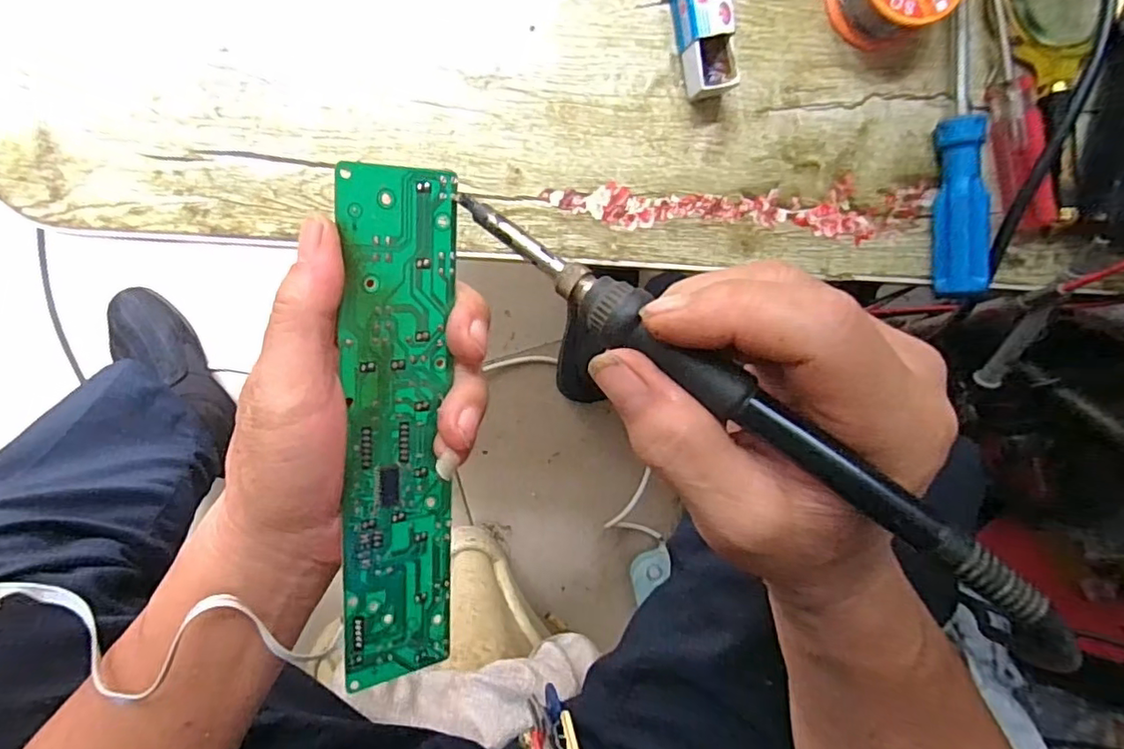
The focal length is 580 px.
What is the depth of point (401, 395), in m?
0.228
